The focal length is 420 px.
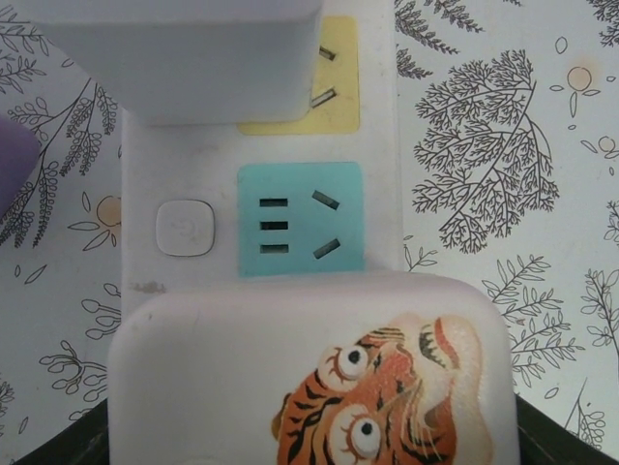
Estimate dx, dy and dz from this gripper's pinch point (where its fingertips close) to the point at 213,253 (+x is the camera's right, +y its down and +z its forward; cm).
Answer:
(-2.6, -2.9, 1.6)

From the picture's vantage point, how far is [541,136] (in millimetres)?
150

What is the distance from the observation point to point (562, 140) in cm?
15.0

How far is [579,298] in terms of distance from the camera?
0.147m

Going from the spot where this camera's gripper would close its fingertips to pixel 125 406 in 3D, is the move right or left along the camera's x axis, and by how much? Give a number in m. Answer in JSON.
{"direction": "left", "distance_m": 0.026}

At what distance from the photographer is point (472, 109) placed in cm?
15.0

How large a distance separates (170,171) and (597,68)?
0.155 metres

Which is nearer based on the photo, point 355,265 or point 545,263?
point 355,265

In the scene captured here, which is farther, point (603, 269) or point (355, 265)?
point (603, 269)

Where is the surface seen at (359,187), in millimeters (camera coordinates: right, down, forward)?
(13, -12, 113)

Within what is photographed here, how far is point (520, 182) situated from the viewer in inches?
5.86

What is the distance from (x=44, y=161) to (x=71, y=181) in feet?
0.039

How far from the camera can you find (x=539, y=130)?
150 millimetres

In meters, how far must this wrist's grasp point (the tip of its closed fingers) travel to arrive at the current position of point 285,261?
0.032

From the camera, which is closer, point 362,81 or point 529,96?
point 362,81

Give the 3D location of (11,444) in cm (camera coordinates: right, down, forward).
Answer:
(-9.9, 7.0, 13.6)

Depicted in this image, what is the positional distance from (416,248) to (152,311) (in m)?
0.105

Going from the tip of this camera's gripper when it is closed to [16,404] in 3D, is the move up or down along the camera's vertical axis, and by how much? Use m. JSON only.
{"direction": "down", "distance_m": 0.023}

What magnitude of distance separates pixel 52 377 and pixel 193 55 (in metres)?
0.122

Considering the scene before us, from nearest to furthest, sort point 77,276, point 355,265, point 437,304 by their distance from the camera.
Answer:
point 437,304 < point 355,265 < point 77,276

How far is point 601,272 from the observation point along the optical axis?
0.148m

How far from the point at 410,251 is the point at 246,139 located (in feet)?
0.226

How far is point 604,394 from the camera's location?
0.146 metres

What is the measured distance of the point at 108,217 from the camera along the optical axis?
0.142m

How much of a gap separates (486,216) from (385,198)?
0.054m

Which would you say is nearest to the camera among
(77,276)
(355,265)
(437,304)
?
(437,304)

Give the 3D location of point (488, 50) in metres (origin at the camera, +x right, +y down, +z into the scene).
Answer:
(0.065, -0.066, 0.151)
